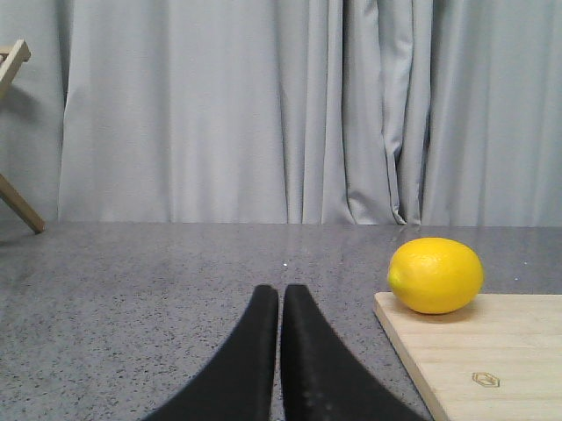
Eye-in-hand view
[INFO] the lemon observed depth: 35.5 centimeters
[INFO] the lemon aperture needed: 7.9 centimeters
